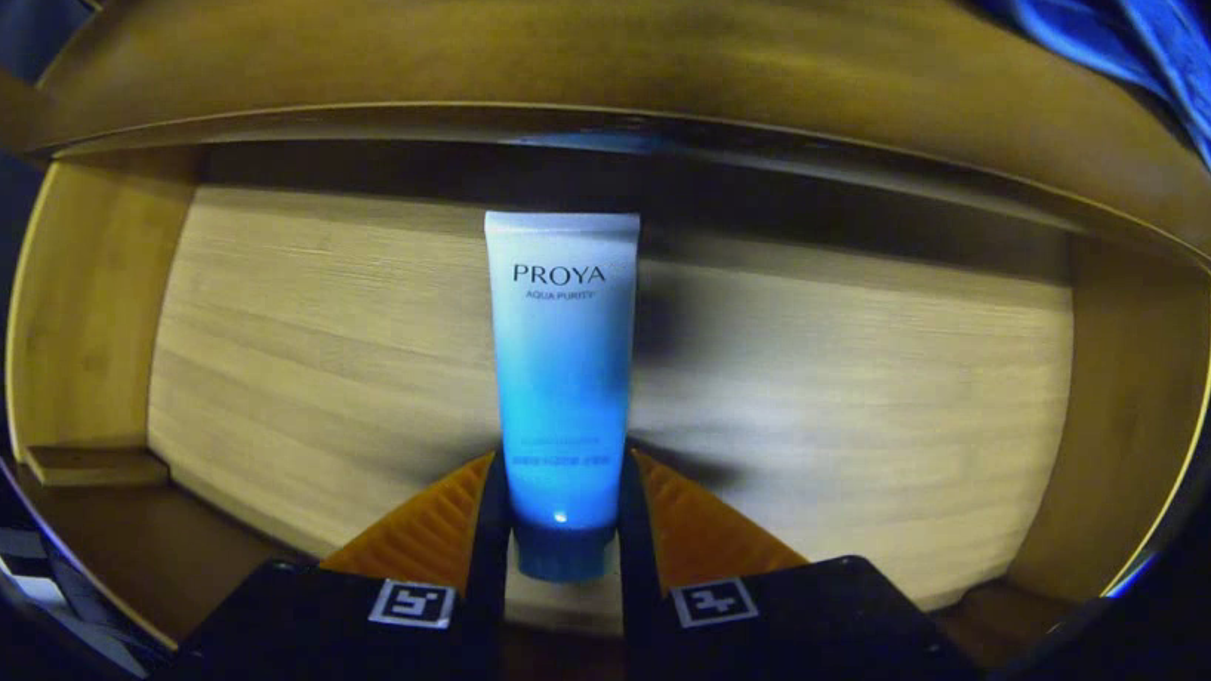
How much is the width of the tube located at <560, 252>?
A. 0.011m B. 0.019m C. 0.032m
C

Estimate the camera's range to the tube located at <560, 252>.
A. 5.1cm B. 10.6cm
B

